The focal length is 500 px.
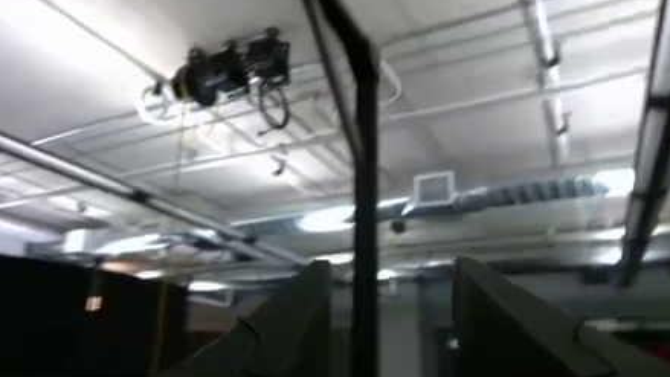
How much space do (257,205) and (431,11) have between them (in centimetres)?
293.1

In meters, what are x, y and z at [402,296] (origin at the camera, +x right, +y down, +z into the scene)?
(0.833, 1.342, 6.092)

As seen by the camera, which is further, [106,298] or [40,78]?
[40,78]

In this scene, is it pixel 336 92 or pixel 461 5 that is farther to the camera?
pixel 461 5

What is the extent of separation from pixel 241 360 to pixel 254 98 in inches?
131.75

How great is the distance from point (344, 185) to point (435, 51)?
6.200 feet

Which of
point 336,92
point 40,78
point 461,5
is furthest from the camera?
point 40,78

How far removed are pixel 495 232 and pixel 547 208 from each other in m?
0.719

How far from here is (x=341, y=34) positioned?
0.857m

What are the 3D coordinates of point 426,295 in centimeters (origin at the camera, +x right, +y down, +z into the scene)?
(111.8, 130.4, 599.6)

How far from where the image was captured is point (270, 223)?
15.955 ft

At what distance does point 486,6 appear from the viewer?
2646 mm

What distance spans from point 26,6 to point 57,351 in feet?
6.079

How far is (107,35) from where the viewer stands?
9.463 feet

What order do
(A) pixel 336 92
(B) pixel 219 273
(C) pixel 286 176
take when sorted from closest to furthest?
1. (A) pixel 336 92
2. (C) pixel 286 176
3. (B) pixel 219 273

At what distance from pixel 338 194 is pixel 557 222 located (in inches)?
90.06

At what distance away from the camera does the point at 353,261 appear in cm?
80.6

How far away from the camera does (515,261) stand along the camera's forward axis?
5.171 m

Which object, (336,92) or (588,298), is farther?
(588,298)

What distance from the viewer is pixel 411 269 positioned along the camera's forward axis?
571.6 centimetres

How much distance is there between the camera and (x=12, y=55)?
303.4 cm

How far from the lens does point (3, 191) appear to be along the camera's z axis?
473.8 centimetres

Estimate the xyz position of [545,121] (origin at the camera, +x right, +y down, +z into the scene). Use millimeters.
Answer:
(1554, -495, 3619)
